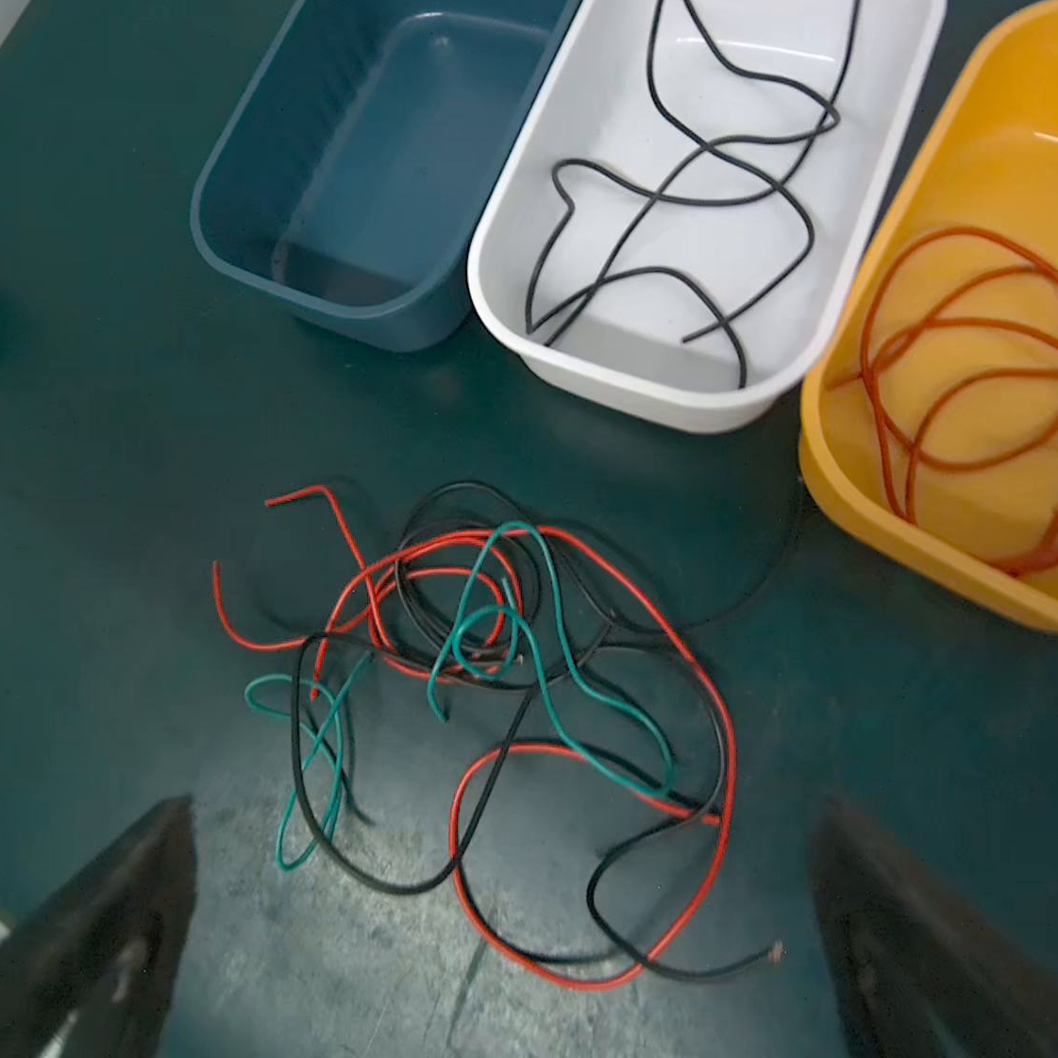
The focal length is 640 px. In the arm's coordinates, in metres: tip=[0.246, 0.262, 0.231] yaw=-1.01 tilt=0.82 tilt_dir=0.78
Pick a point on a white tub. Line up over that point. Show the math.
White tub: at (724, 404)
Going straight down, the gripper lands at: (603, 746)
Offset right in the picture ~ 0.060 m
Offset up in the picture ~ 0.124 m
Picture right, in the arm's axes = (cos(yaw), sin(yaw)) = (cos(-1.01), sin(-1.01)) = (0.532, -0.847)
Picture up, in the arm's axes = (-sin(yaw), cos(yaw)) = (0.847, 0.532)
Move = offset right * picture right + offset up * picture up = 0.060 * (0.532, -0.847) + 0.124 * (0.847, 0.532) = (0.137, 0.015) m
New position = tip + move = (0.246, 0.262) + (0.137, 0.015) = (0.383, 0.277) m
Distance to move = sqrt(0.137**2 + 0.015**2) = 0.138 m
Lined up before the move (within 0.02 m)? 0.138 >= 0.02, so no
